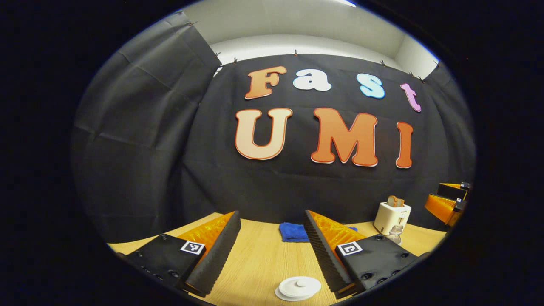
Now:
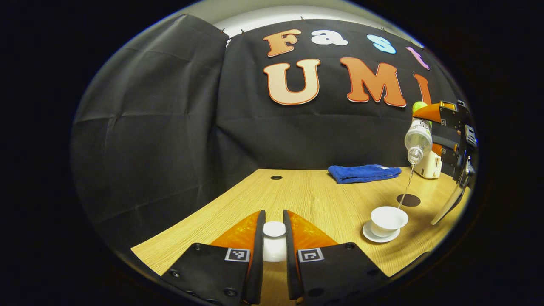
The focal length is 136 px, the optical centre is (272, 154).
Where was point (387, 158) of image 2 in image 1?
[348, 219]
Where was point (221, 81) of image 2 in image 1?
[197, 118]
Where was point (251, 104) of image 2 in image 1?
[217, 149]
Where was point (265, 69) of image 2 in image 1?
[237, 114]
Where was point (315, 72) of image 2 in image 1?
[285, 124]
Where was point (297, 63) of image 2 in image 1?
[269, 111]
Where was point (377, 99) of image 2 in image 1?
[344, 160]
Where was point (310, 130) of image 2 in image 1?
[266, 185]
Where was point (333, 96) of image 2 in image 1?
[297, 154]
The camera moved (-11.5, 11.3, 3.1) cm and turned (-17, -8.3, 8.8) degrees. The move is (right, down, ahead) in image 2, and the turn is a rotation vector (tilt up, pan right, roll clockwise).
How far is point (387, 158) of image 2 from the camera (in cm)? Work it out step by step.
Match in image 1: (348, 219)
Lens distortion: too large to triangulate
Estimated depth ≈ 56.5 cm
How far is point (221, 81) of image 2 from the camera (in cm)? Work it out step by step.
Match in image 1: (197, 118)
Lens distortion: too large to triangulate
Estimated depth ≈ 73.8 cm
